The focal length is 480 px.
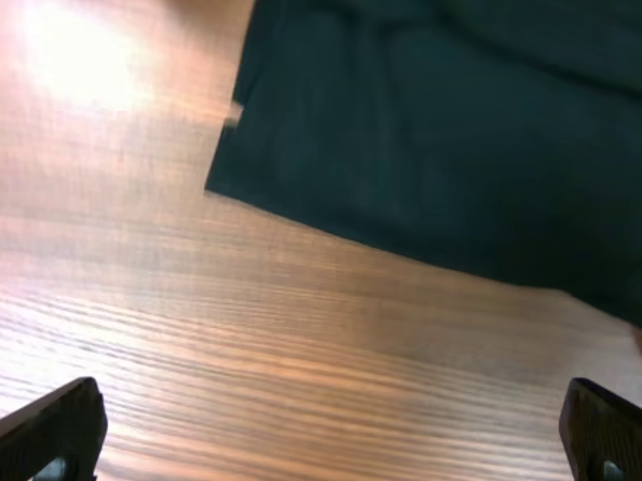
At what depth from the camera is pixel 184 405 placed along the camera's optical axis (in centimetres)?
31.2

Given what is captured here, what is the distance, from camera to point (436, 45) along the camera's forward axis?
27.1 centimetres

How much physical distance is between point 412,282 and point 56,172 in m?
0.222

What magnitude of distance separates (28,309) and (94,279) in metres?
0.045

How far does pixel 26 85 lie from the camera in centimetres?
26.3

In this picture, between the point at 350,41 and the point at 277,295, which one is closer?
the point at 350,41

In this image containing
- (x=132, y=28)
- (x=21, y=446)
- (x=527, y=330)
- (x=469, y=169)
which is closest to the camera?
(x=21, y=446)

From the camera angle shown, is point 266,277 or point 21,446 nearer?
point 21,446

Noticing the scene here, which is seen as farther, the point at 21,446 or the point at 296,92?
the point at 296,92

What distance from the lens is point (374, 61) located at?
27.1 centimetres

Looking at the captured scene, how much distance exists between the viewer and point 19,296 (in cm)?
28.9

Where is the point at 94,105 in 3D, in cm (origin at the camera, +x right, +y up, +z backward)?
(-12.7, 7.6, -26.7)

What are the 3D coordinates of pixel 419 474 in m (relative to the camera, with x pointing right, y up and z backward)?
(0.071, -0.167, -0.336)

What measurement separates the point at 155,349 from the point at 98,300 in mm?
45

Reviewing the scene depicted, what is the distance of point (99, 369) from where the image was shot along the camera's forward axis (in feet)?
0.994

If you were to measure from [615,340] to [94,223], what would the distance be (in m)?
0.350

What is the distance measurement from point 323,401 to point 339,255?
0.101 meters

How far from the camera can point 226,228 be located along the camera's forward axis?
28.8 centimetres

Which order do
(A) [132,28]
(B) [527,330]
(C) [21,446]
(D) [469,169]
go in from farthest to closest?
1. (B) [527,330]
2. (D) [469,169]
3. (A) [132,28]
4. (C) [21,446]

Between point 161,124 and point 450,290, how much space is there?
204mm

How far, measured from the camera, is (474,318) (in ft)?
1.021

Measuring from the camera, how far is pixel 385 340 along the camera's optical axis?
12.23 inches

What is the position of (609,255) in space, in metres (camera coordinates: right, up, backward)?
(0.192, -0.010, -0.307)
